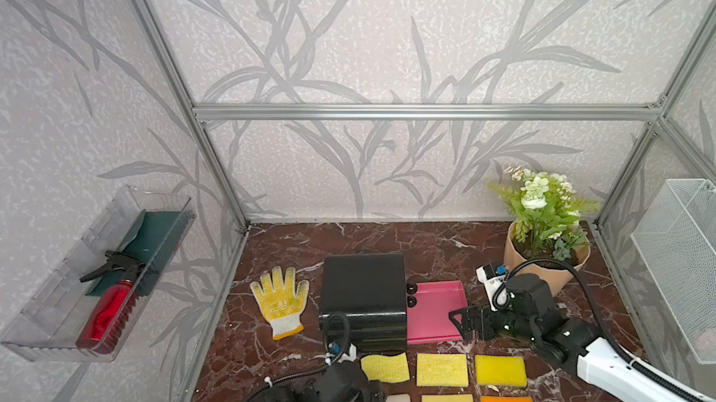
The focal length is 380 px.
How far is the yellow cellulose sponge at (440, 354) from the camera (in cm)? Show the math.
Actual span ~ 11.9 cm
Edge pixels: (416, 354), (464, 353)
Span in pixels = sqrt((464 - 416)**2 + (354 - 353)**2) = 48 px
Distance = focal length * actual span / span in pixels = 380 * 11.9 / 48 = 94.2 cm
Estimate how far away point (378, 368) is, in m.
0.893
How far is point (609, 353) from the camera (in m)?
0.538
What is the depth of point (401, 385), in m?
0.886
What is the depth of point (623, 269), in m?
1.165
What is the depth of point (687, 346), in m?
0.735
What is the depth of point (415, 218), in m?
1.270
